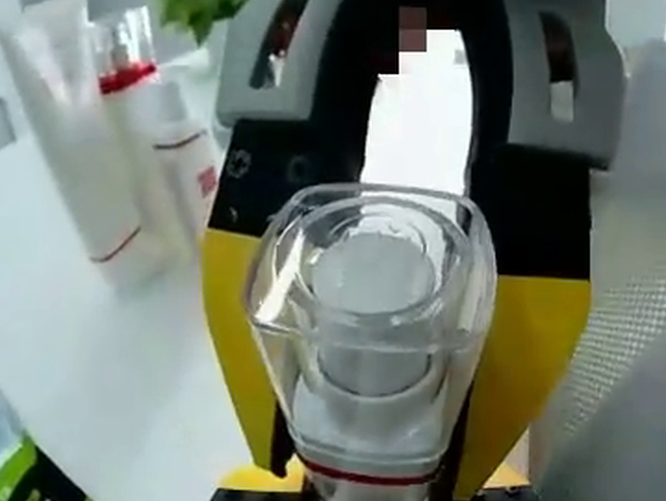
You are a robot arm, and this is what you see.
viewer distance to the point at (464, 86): 55 cm
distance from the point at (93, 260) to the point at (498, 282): 23 cm
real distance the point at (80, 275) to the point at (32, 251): 11 cm
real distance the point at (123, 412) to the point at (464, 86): 60 cm
